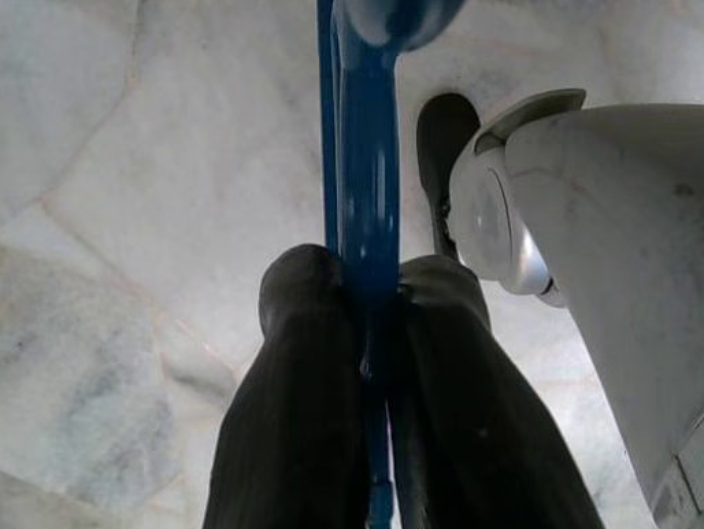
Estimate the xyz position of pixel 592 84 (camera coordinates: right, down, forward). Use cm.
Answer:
(24.2, -18.2, 57.2)

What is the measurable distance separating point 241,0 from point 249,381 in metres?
0.580

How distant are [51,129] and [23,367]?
0.305m

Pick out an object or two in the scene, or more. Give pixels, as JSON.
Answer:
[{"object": "blue hanger", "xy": [369, 129]}]

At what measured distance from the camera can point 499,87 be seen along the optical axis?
575 mm

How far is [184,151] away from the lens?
603 millimetres

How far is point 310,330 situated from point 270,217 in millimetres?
552

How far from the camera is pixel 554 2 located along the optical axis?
1.824ft

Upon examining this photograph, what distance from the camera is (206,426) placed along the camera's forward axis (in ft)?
2.275

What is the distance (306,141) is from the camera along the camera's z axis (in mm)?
593

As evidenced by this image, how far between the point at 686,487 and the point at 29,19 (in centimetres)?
69.2

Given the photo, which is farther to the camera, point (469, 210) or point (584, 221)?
point (469, 210)

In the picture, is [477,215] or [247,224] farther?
[247,224]

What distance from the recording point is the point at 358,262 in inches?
3.27

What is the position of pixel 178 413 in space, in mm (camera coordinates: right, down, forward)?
(-217, 186, 691)

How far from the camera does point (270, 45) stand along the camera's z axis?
1.880ft

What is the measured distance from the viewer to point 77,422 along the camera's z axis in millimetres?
703

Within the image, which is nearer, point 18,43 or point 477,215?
point 477,215
